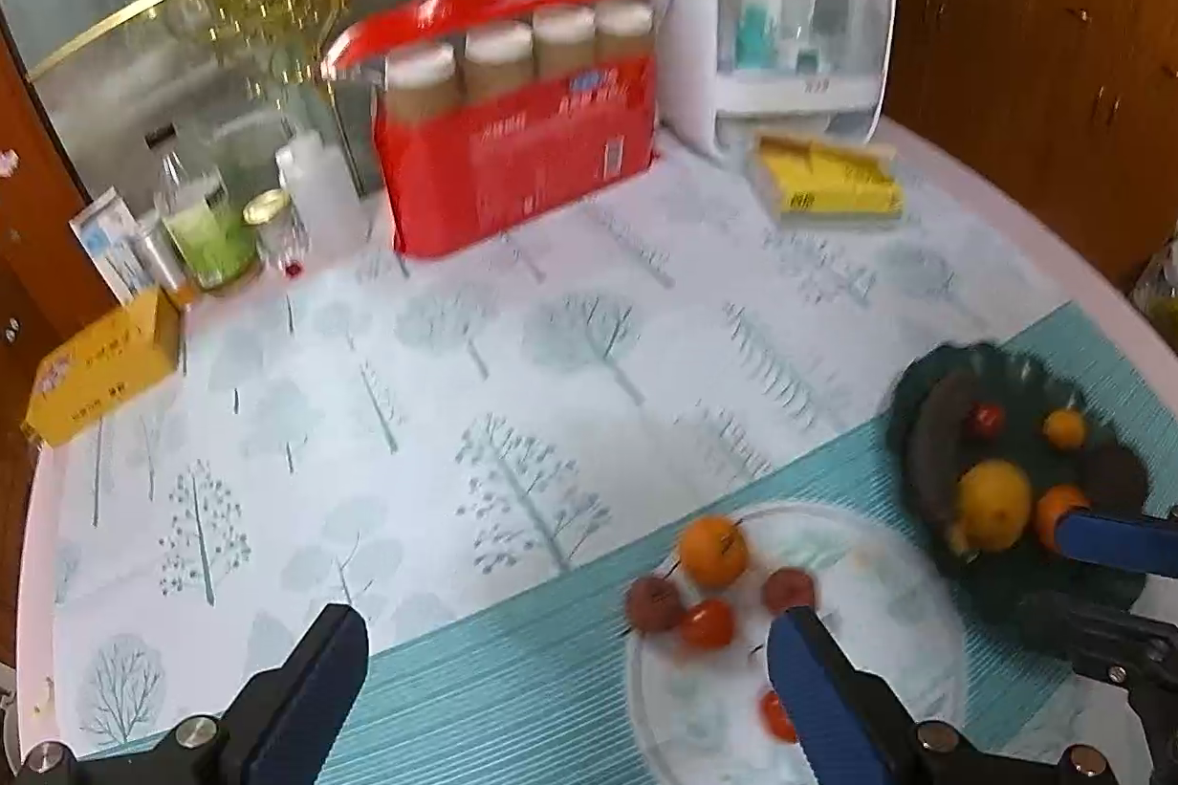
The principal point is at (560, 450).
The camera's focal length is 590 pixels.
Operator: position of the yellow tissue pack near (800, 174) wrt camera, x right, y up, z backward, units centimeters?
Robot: (22.0, 26.0, -46.2)
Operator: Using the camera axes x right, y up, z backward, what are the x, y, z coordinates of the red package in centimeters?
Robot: (-7.8, 23.4, -44.1)
